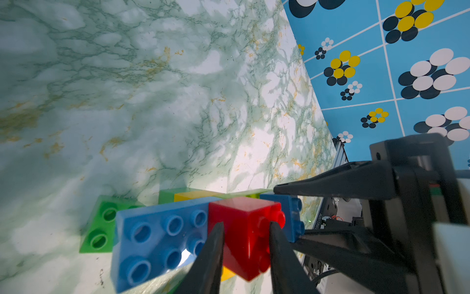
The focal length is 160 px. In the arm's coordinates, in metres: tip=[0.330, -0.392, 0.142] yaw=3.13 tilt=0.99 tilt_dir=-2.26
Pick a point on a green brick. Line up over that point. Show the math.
Green brick: at (98, 234)
Going straight down, the gripper lands at: (242, 231)
Gap right in the picture ≈ -0.058 m
Gap up in the picture ≈ -0.007 m
Picture right, in the arm's axes = (cos(yaw), sin(yaw)) = (cos(3.13), sin(3.13)) = (-1.000, 0.012)
Picture up, in the arm's axes = (-sin(yaw), cos(yaw)) = (-0.012, -1.000)
Move = gap right × picture right + gap up × picture up = -0.058 × (-1.000, 0.012) + (-0.007) × (-0.012, -1.000) = (0.058, 0.006) m
Goal = tip + move = (0.330, -0.392) + (0.058, 0.006) = (0.388, -0.386) m
Distance to move = √(0.058² + 0.006²) = 0.058 m
Lined up to begin with (within 0.02 m)? 0.058 ≥ 0.02, so no
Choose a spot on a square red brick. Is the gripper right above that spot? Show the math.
Square red brick: at (247, 214)
Going straight down, the gripper lands at: (242, 231)
Gap right in the picture ≈ -0.005 m (measured parallel to the ground, though from here the point appears right of the landing spot)
Gap up in the picture ≈ 0.010 m
Picture right, in the arm's axes = (cos(yaw), sin(yaw)) = (cos(3.13), sin(3.13)) = (-1.000, 0.012)
Picture up, in the arm's axes = (-sin(yaw), cos(yaw)) = (-0.012, -1.000)
Move = gap right × picture right + gap up × picture up = -0.005 × (-1.000, 0.012) + 0.010 × (-0.012, -1.000) = (0.005, -0.010) m
Goal = tip + move = (0.330, -0.392) + (0.005, -0.010) = (0.335, -0.402) m
Distance to move = √(0.005² + (-0.010)²) = 0.011 m
Lined up (within 0.02 m)? 0.011 < 0.02, so yes
